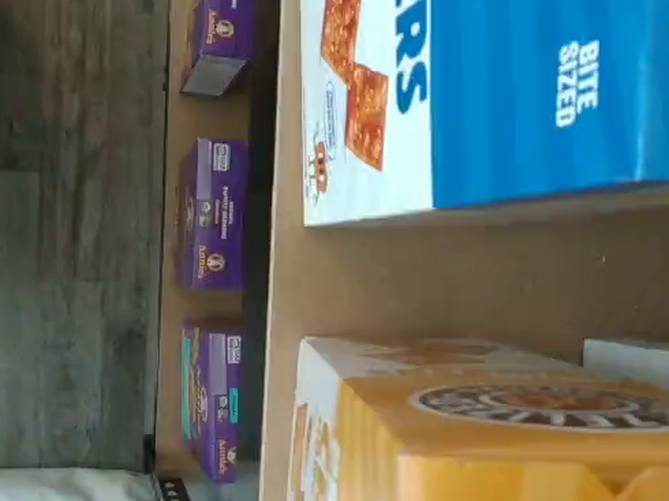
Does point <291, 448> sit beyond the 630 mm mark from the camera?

No

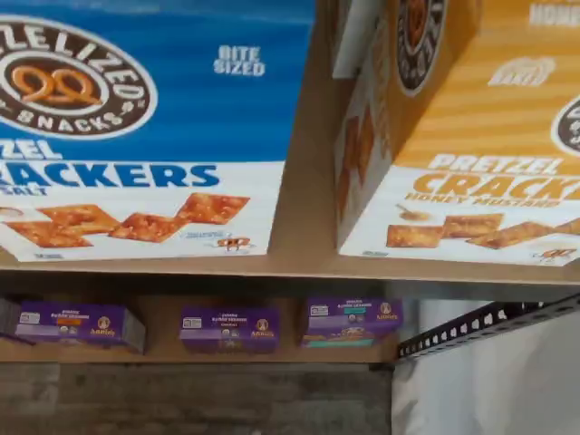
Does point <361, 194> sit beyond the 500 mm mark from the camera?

No

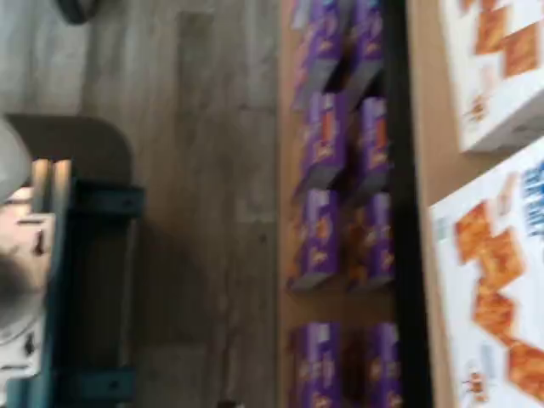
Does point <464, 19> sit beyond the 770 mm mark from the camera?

No

